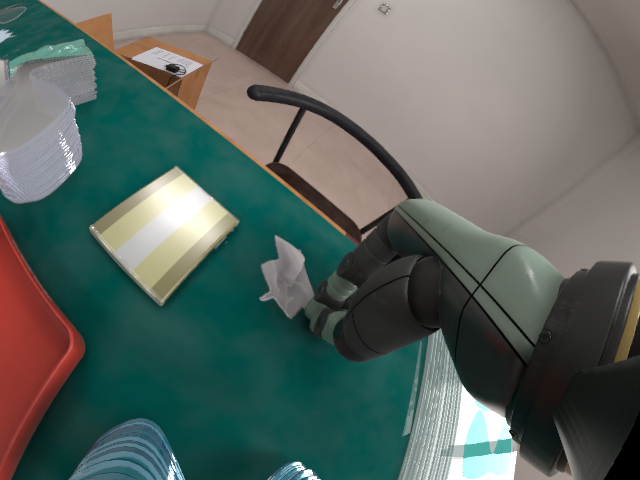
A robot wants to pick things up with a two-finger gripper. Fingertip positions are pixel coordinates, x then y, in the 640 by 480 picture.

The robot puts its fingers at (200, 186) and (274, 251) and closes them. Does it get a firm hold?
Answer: No

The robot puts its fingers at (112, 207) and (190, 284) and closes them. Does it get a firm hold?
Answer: Yes

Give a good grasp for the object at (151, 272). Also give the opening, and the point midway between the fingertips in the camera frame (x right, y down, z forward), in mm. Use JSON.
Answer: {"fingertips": [[132, 192], [208, 264]], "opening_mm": 90, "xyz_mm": [-118, -10, 171]}

